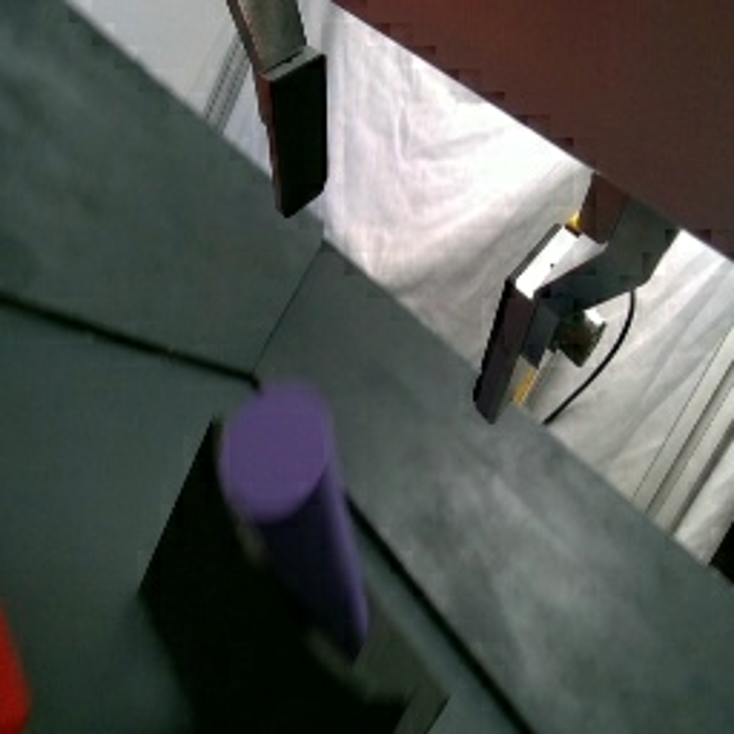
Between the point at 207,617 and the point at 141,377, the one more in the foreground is the point at 207,617.
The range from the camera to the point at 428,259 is 64.9 cm.
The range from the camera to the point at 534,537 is 39.9 cm.
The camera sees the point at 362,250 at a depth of 69.8 cm.
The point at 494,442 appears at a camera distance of 45.6 cm.
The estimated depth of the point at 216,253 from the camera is 47.8 cm.
